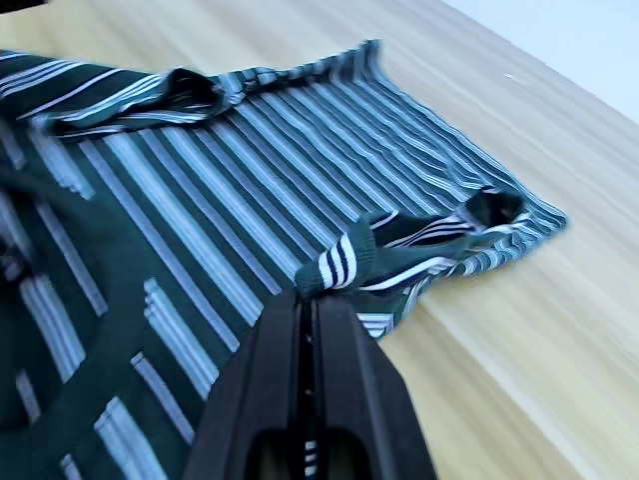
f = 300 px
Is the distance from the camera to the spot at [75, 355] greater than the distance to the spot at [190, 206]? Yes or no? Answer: no
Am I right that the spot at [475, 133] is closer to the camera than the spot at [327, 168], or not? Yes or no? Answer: no
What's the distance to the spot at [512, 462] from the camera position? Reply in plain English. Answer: 15.7 cm or so.
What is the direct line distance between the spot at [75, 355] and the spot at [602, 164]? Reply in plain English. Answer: About 54.4 cm apart.
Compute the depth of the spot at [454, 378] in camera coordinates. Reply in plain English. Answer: The depth is 17.5 cm.
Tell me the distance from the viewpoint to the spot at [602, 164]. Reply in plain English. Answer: Estimated at 37.2 cm.
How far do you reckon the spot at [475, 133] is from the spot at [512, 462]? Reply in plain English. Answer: Looks like 31.2 cm.
